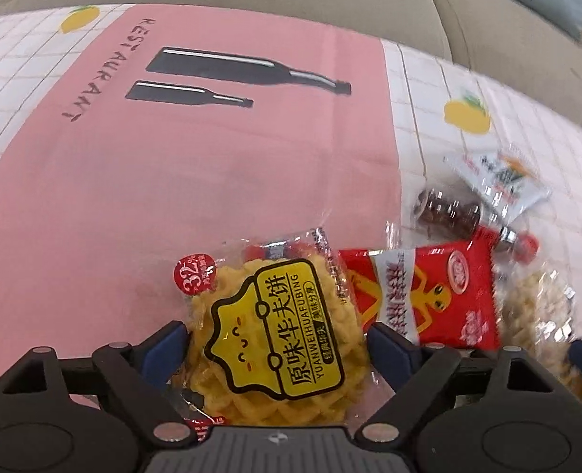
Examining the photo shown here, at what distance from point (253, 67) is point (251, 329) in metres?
0.23

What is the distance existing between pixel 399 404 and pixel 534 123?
414 millimetres

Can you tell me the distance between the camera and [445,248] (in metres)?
0.18

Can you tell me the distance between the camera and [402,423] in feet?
0.20

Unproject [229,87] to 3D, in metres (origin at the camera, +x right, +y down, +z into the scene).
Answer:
(-0.048, -0.118, 0.261)

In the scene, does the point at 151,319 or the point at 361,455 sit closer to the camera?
the point at 361,455

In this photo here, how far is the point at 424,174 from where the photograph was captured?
0.813ft

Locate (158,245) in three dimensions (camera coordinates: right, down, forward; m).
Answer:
(-0.073, 0.005, 0.188)

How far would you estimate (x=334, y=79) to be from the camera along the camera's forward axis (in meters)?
0.29

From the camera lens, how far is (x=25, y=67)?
0.25 meters

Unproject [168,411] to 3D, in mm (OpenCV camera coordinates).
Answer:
(-26, 37, 65)

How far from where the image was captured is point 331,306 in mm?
140

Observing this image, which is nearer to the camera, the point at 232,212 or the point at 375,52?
the point at 232,212

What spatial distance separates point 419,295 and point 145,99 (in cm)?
23.3

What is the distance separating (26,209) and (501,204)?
314mm

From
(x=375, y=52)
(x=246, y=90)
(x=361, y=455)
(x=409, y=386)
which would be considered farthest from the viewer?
(x=375, y=52)

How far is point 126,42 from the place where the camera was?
11.01 inches

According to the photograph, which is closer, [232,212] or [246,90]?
[232,212]

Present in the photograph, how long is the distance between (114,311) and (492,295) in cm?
20.3

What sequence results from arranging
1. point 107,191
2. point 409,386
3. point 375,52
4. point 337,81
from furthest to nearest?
1. point 375,52
2. point 337,81
3. point 107,191
4. point 409,386

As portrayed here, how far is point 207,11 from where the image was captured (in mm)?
325

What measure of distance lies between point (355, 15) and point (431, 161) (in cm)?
24.7

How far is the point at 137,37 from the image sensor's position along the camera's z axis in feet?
0.94
